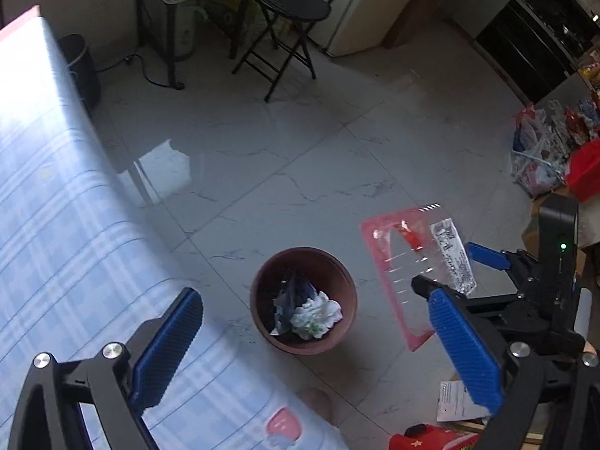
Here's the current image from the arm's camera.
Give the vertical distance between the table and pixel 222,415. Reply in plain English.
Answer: It's 0.0cm up.
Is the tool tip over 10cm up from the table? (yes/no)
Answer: no
